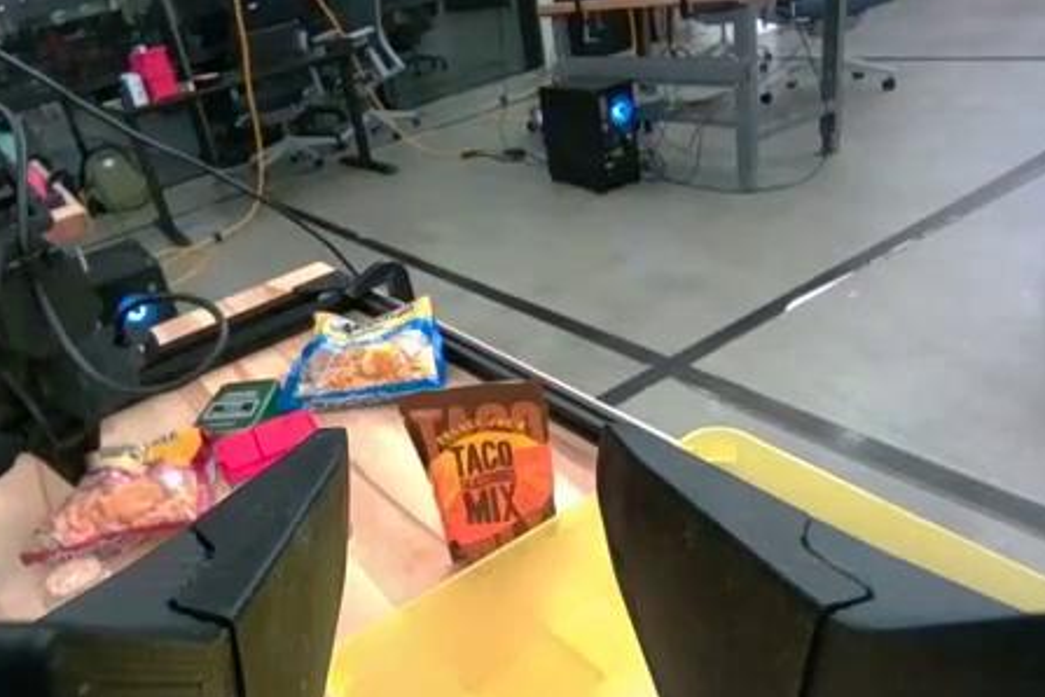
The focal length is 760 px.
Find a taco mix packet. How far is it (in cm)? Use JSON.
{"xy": [475, 466], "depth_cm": 42.3}
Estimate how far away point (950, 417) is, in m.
1.767
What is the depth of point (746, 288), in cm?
251.1
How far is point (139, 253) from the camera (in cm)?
234.7
